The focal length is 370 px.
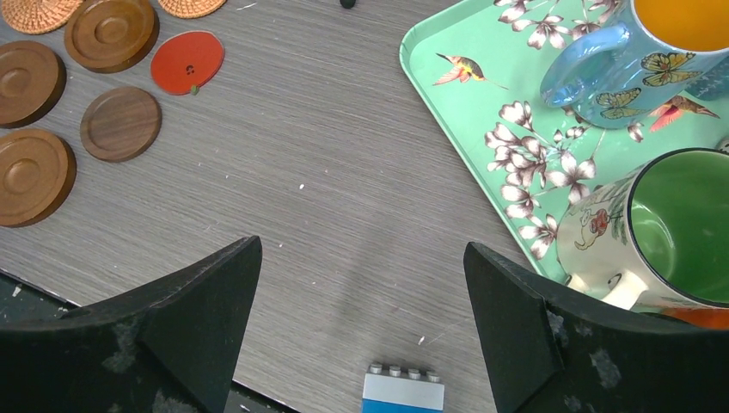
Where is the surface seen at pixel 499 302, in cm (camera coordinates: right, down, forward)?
(4.0, 2.8, 11.0)

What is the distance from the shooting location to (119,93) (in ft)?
1.356

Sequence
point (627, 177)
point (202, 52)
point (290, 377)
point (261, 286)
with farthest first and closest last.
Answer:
point (202, 52)
point (261, 286)
point (290, 377)
point (627, 177)

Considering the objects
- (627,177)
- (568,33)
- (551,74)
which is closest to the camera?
(627,177)

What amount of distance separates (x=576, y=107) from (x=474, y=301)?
1.001 ft

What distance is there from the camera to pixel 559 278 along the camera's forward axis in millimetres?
333

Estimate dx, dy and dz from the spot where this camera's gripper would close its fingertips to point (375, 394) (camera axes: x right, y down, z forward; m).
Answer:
(0.010, 0.132, 0.145)

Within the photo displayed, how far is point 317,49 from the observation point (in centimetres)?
41.7

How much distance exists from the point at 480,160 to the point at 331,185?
0.491 ft

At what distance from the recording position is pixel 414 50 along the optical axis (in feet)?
1.325

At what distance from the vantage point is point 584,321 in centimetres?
7.0

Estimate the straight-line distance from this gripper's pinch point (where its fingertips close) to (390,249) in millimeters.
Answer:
208

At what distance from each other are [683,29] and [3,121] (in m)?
0.667

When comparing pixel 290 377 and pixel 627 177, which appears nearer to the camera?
pixel 627 177

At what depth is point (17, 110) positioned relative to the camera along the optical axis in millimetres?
412

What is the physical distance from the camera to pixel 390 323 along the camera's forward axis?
33.7 centimetres

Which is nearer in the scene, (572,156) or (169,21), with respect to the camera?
(572,156)

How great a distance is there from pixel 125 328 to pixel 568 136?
397mm

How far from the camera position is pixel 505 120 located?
0.376 meters

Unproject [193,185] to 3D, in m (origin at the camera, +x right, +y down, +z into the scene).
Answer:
(-0.180, -0.023, 0.385)

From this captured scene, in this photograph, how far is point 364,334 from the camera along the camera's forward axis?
0.336 metres

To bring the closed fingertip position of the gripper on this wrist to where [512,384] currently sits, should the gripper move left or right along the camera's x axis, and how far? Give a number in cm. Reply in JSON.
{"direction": "right", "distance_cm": 4.3}

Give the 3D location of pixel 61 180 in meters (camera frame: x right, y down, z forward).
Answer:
(-0.320, -0.029, 0.385)

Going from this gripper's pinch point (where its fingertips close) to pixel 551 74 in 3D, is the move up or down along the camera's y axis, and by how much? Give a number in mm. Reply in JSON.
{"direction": "up", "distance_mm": 128}

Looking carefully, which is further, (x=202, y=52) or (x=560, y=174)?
(x=202, y=52)

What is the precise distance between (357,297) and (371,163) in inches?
5.24

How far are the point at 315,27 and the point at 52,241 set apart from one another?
36.3 centimetres
